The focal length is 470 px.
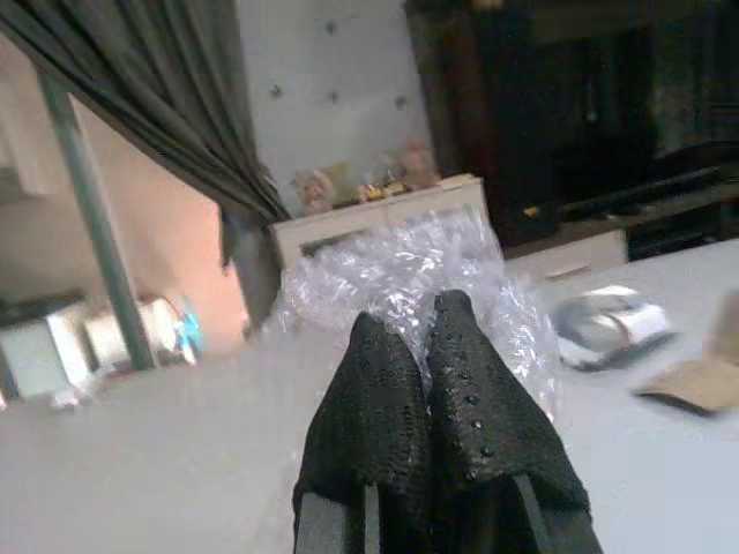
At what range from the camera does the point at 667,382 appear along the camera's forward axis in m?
0.383

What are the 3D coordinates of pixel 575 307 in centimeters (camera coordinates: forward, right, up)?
(46.2, 20.0, -3.0)

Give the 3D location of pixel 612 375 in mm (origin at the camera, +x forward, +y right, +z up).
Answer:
(417, 214, -88)

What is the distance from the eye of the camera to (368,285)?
0.373 ft

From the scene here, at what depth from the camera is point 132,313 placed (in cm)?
146.8

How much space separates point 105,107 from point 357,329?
1.538 meters

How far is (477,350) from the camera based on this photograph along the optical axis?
0.075 meters

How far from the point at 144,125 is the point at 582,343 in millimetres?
1355

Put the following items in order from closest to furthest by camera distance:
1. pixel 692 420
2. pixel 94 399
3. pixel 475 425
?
1. pixel 475 425
2. pixel 692 420
3. pixel 94 399

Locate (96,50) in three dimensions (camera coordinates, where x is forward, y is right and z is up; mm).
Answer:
(1316, -779, 639)

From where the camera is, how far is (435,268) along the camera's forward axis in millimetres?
114

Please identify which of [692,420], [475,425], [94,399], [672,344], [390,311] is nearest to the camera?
[475,425]

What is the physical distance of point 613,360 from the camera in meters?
0.442

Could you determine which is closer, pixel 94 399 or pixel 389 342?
pixel 389 342

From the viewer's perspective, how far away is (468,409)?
6.4 cm

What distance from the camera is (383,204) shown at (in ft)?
4.388

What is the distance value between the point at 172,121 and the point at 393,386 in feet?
4.929

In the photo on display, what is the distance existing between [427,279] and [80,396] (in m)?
0.758

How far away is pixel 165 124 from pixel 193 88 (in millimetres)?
134

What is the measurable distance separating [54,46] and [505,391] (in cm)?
166.0

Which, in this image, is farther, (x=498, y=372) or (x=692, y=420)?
(x=692, y=420)

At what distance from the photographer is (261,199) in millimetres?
1488

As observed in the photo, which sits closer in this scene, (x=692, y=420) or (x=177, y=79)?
(x=692, y=420)
